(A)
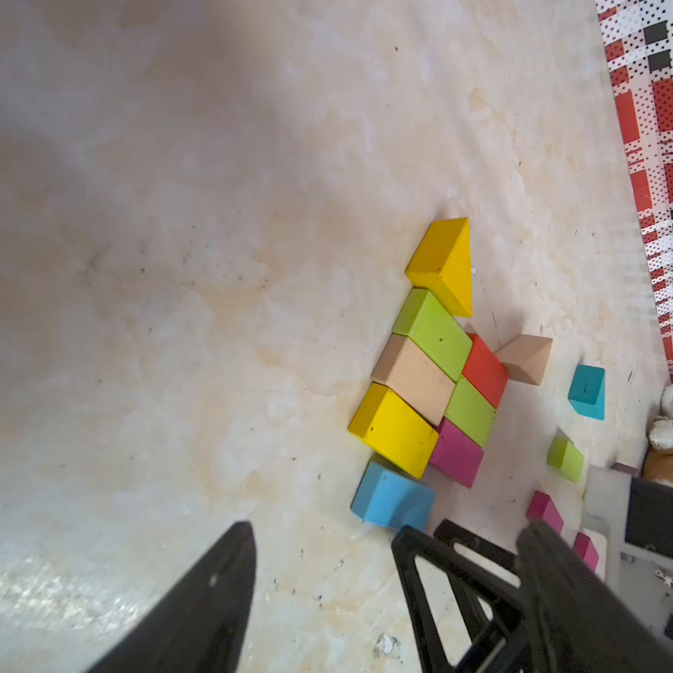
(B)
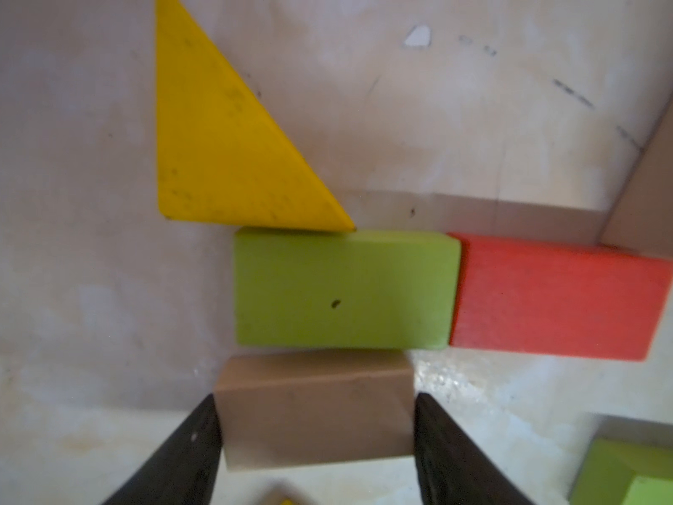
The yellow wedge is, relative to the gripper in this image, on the left.
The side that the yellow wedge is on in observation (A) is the right.
